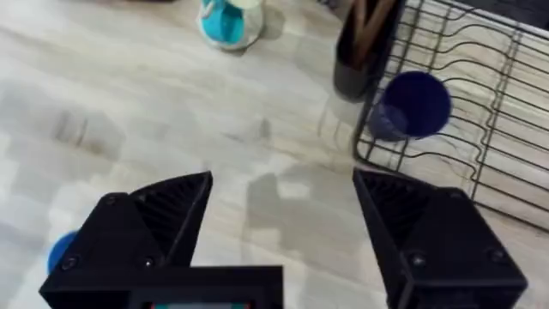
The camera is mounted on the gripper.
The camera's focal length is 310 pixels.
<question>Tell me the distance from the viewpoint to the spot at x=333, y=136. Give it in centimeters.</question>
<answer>47</answer>
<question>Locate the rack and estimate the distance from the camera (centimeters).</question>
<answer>x=480, y=112, 47 cm</answer>
